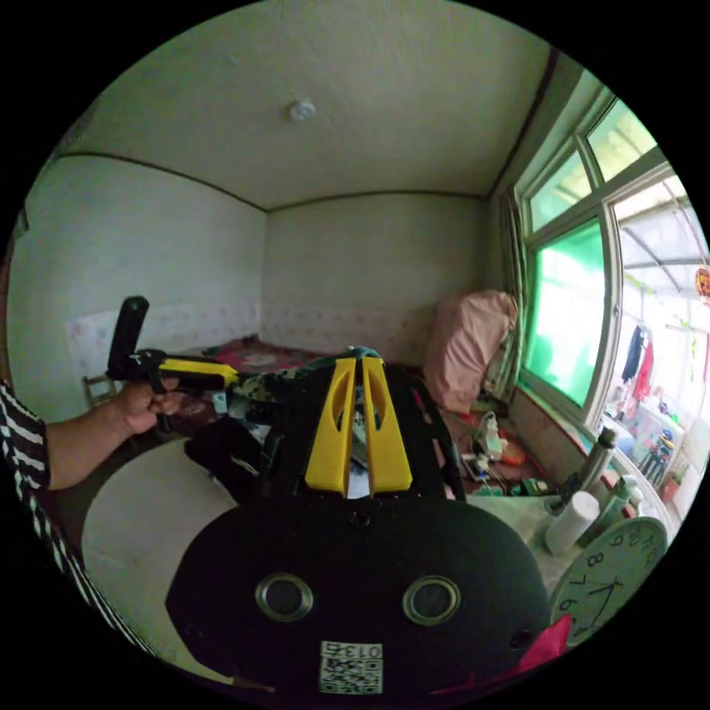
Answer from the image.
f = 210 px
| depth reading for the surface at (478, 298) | 1.30 m |
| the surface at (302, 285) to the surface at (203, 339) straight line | 1.32 m |
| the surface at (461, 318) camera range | 1.33 m |
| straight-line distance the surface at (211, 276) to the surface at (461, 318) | 2.49 m |
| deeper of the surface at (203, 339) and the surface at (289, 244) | the surface at (289, 244) |
